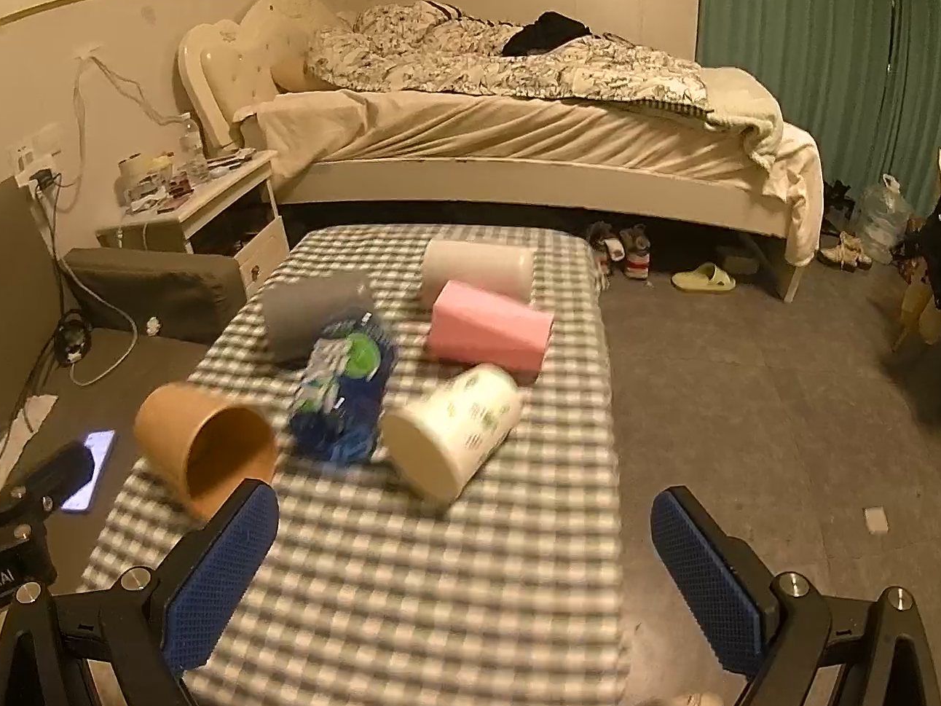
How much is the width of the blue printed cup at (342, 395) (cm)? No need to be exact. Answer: I'd estimate 6 centimeters.
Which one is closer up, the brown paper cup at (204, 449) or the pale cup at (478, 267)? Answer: Pretty sure it's the brown paper cup.
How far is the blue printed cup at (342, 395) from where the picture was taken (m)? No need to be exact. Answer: 0.29 meters from the camera.
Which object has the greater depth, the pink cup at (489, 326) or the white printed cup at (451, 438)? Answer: I'd go with the pink cup.
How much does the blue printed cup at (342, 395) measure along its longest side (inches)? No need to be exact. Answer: That's around 4 inches.
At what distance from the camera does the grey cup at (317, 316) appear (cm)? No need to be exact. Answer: Roughly 38 centimeters from the viewpoint.
